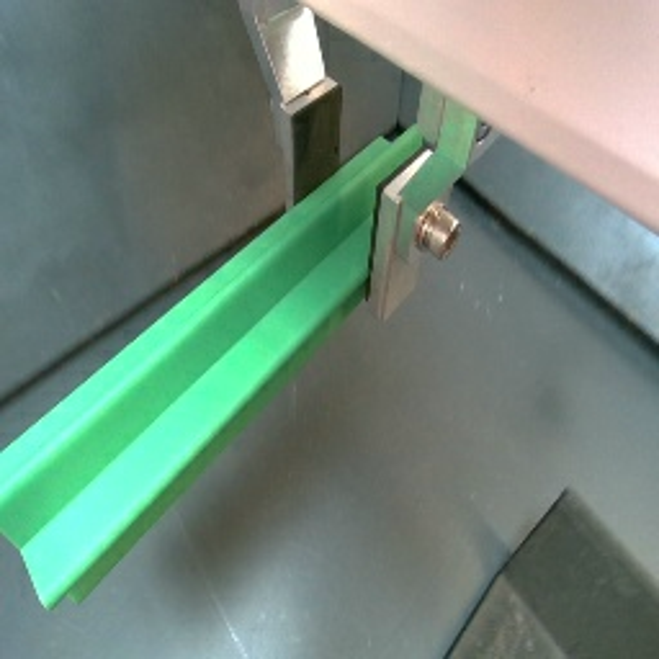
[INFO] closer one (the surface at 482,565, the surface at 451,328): The surface at 482,565
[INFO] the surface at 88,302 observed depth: 22.5 centimeters
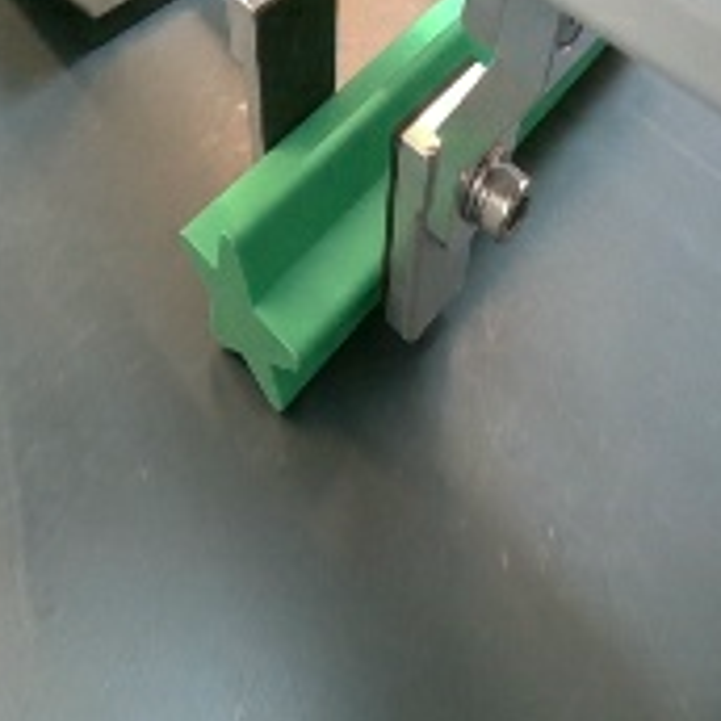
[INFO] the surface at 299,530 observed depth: 12.9 centimeters
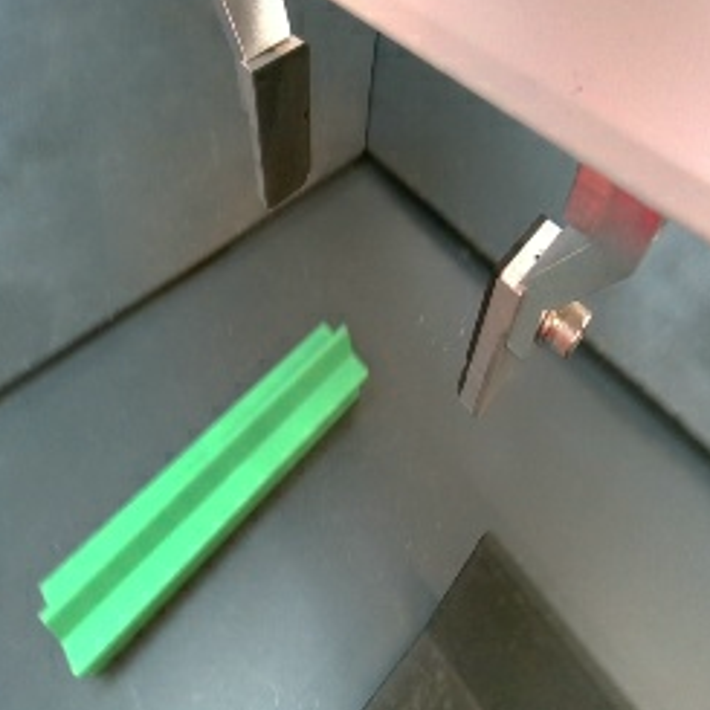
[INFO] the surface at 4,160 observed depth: 23.0 centimeters
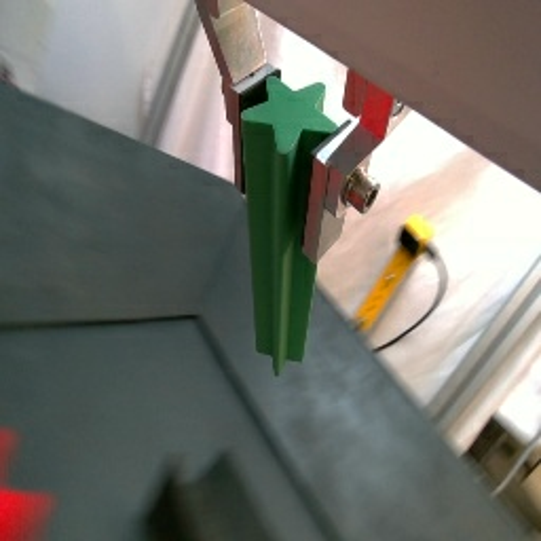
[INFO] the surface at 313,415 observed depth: 51.3 centimeters
